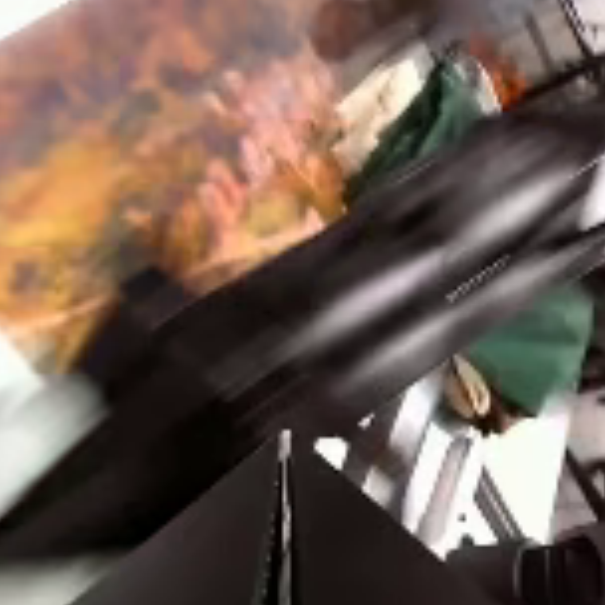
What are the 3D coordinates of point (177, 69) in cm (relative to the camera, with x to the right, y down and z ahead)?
(-8.9, -16.6, 68.5)

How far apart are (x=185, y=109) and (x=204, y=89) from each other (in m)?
0.03

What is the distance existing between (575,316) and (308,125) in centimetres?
33.9

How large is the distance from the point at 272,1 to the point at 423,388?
1.202ft

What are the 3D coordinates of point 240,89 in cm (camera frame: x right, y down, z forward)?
(-4.8, -16.6, 74.7)

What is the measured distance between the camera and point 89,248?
0.57 meters

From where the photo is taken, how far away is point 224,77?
73.2 cm

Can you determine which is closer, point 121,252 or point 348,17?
point 121,252

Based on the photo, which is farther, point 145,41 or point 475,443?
point 475,443

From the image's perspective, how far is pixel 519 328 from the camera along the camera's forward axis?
930 mm

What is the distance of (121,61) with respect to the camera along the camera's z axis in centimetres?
63.6

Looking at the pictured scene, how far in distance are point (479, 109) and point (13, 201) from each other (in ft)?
1.68

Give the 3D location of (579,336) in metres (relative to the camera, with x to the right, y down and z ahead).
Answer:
(0.275, 0.034, 0.958)

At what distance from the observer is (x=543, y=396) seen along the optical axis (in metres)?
0.96

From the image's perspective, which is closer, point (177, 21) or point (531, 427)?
point (177, 21)

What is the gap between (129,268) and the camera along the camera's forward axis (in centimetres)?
59.7

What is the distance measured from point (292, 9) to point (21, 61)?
0.34 meters

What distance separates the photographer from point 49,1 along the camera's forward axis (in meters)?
0.59

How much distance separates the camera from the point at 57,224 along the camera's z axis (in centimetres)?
55.5

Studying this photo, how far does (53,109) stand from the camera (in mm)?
573

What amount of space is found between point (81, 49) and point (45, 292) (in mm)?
169
